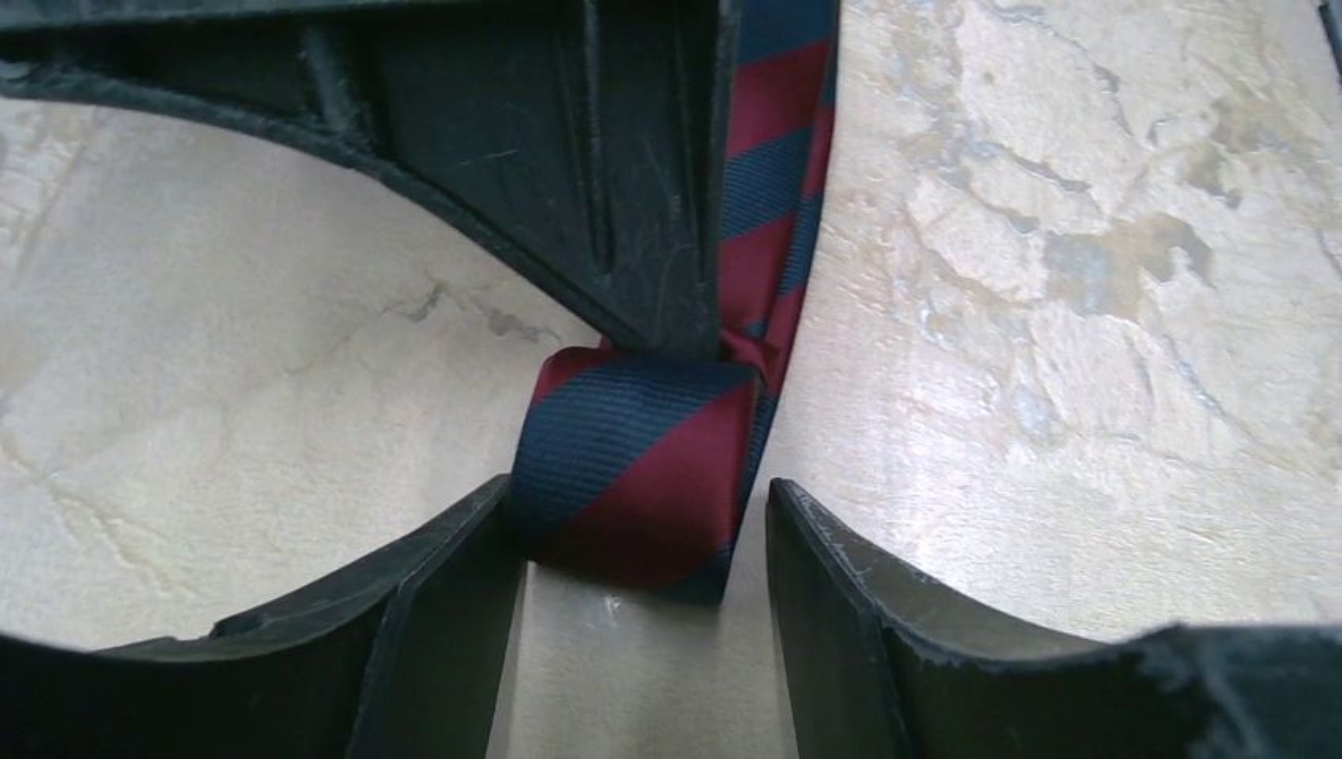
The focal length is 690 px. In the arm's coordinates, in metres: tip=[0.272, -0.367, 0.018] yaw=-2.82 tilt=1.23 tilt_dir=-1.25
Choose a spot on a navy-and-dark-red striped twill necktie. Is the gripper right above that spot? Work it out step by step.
Navy-and-dark-red striped twill necktie: at (644, 430)
Spot straight below the gripper: (645, 494)
Gap right in the picture: about 0.001 m
Gap up in the picture: about 0.003 m
Picture right, in the arm's axes = (cos(yaw), sin(yaw)) = (cos(-2.82), sin(-2.82)) = (-0.949, -0.316)
Picture up, in the arm's axes = (-sin(yaw), cos(yaw)) = (0.316, -0.949)
Move = gap right * picture right + gap up * picture up = 0.001 * (-0.949, -0.316) + 0.003 * (0.316, -0.949) = (0.000, -0.003) m
New position = tip + move = (0.272, -0.367) + (0.000, -0.003) = (0.272, -0.370) m
Length of the move = sqrt(0.000^2 + (-0.003)^2) = 0.003 m
Lined up (within 0.02 m)? 0.003 < 0.02, so yes
